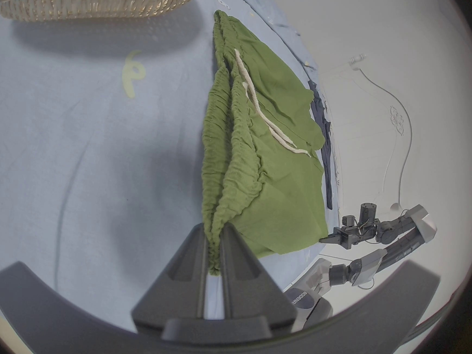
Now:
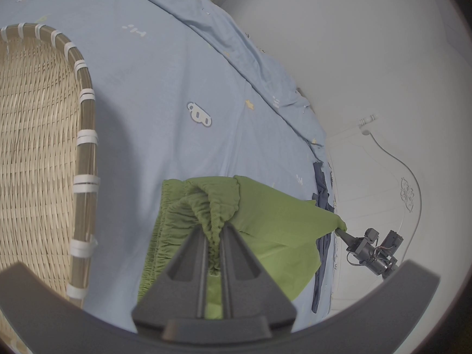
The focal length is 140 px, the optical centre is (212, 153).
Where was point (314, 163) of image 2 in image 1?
[309, 82]
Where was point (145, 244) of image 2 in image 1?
[209, 33]
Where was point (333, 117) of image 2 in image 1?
[325, 57]
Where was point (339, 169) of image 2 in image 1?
[332, 99]
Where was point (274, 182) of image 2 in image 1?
hidden
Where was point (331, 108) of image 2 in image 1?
[323, 49]
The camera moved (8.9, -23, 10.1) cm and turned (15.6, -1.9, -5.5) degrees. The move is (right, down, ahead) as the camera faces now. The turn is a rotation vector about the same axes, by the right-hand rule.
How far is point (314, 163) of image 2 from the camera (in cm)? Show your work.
Same point in image 1: (309, 82)
Lens distortion: too large to triangulate
Depth by eye ≈ 63.5 cm
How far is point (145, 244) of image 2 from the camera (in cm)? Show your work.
Same point in image 1: (209, 33)
Lens distortion: too large to triangulate
Depth by eye ≈ 12.3 cm
